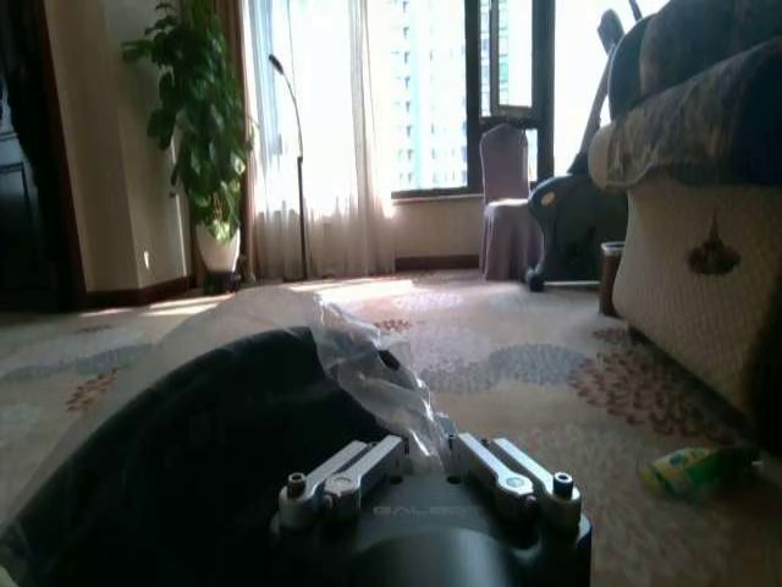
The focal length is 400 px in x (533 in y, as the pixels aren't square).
How long would the green packet at pixel (688,473) be if I held it up to a ruler? [millimetres] Format: JSON
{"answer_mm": 205}
Depth to the green packet at pixel (688,473), please. [millimetres] Format: JSON
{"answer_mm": 769}
